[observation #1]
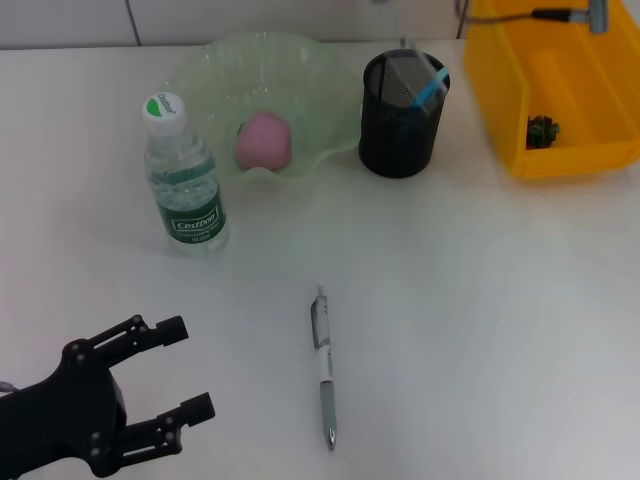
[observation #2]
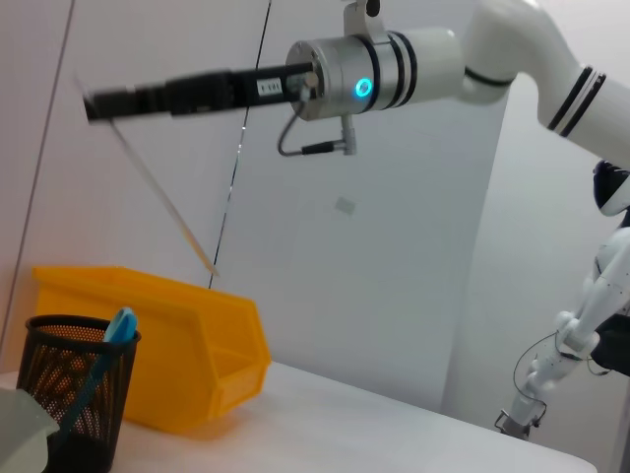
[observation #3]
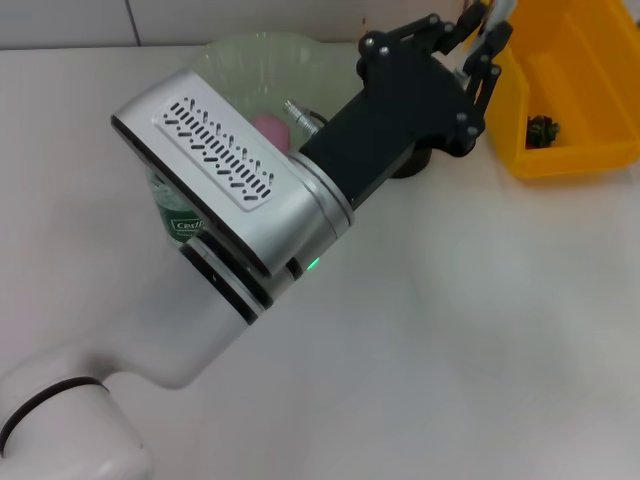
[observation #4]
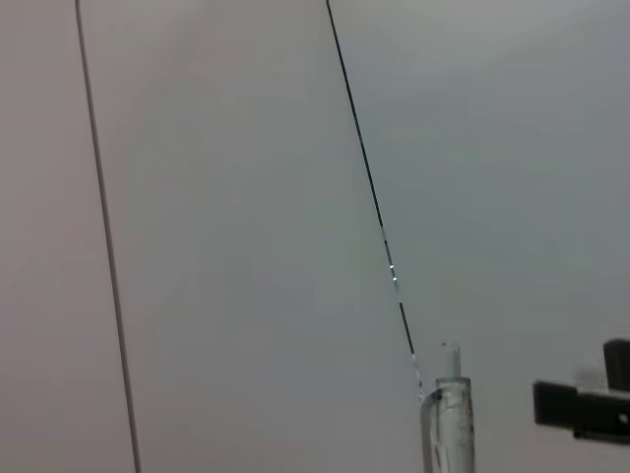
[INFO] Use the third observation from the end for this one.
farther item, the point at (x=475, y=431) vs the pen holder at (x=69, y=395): the point at (x=475, y=431)
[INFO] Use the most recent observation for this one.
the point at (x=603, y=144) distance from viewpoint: 0.65 m
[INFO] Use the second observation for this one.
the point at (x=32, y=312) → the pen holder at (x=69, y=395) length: 0.27 m
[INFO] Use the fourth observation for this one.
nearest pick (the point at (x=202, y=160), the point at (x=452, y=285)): the point at (x=202, y=160)
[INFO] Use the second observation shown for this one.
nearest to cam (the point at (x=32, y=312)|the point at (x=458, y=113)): the point at (x=32, y=312)
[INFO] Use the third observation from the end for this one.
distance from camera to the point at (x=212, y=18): 0.86 m
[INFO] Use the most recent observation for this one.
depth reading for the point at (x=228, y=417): 0.53 m
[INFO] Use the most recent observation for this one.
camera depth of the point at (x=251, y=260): 0.61 m
